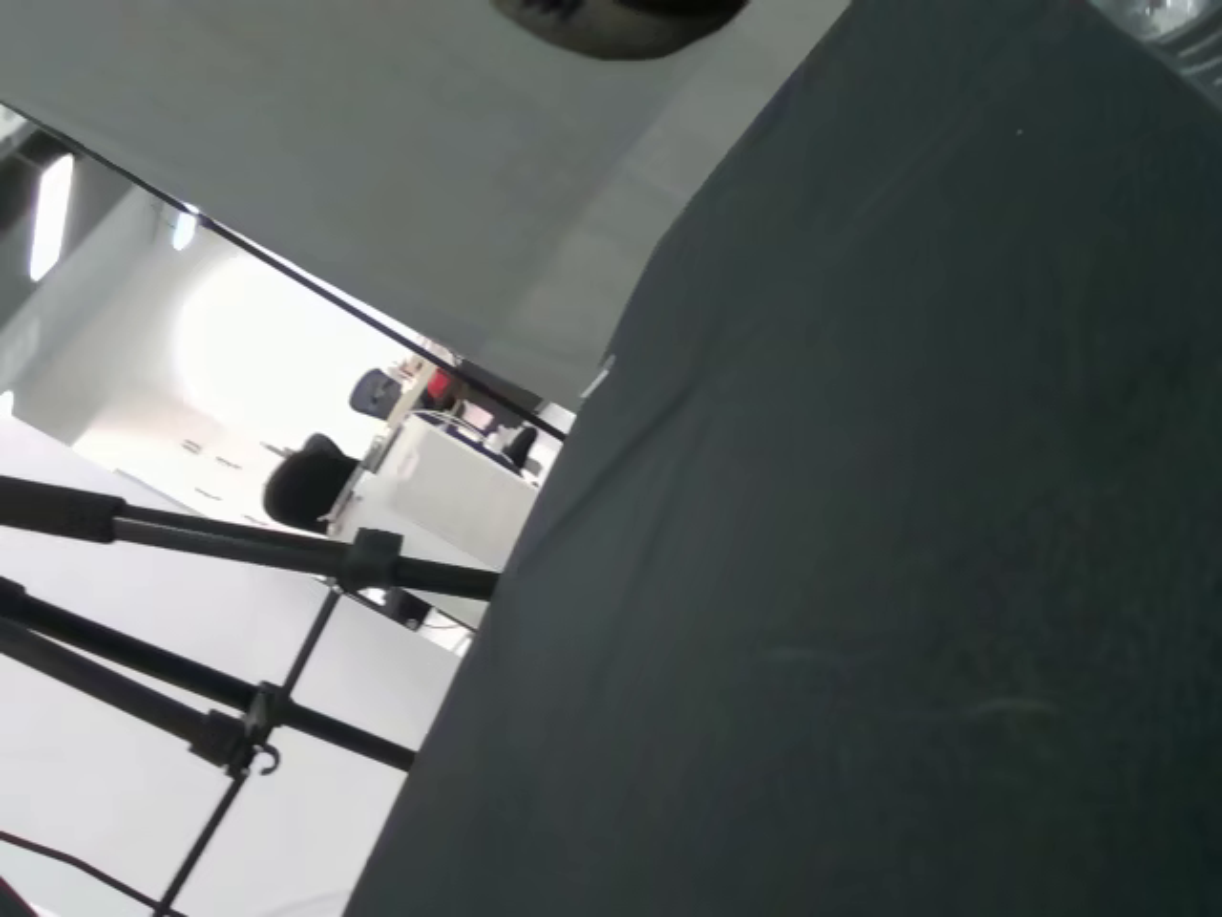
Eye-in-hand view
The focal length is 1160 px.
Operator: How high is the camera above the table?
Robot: 117 mm
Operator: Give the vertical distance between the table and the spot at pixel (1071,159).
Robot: 0 mm
